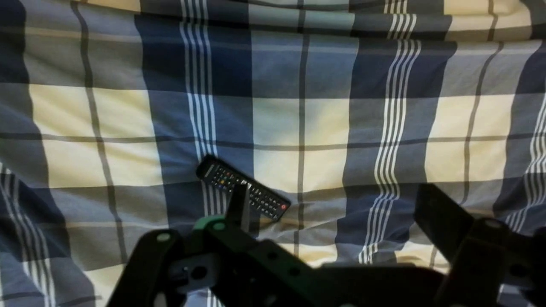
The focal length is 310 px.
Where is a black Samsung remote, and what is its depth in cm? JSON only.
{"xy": [215, 172], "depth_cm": 52.1}
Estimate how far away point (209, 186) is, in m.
0.54
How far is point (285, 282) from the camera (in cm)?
8.2
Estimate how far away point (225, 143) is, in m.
0.51
